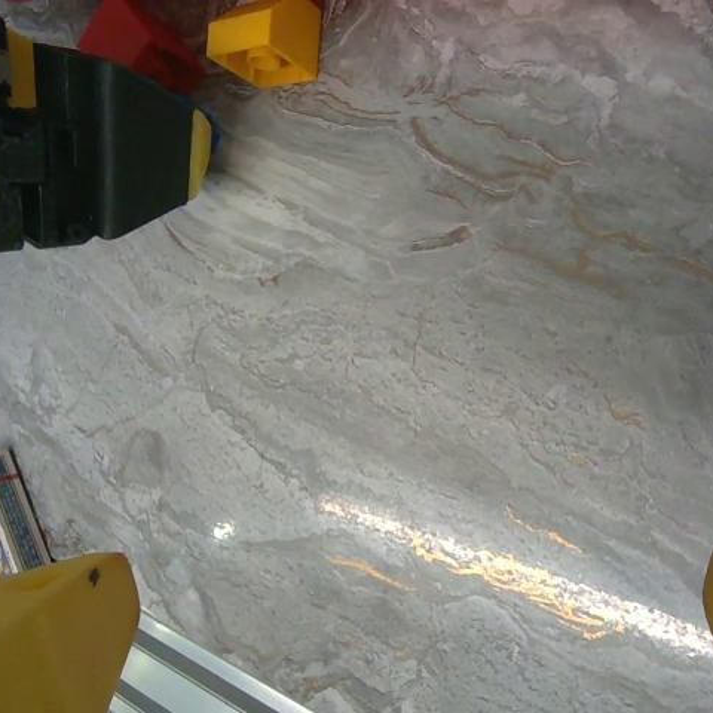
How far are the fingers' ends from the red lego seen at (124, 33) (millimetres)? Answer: Right now, the red lego seen at (124, 33) is 267 millimetres from the gripper tips.
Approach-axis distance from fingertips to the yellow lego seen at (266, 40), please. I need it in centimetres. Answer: In the pointing direction, the distance still to close between the jaws and the yellow lego seen at (266, 40) is 17.5 centimetres.
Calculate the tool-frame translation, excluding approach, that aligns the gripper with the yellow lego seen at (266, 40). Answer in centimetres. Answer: To center the yellow lego seen at (266, 40) on the tool axis, the gripper moves 5.6 centimetres to the left and 8.7 centimetres up.
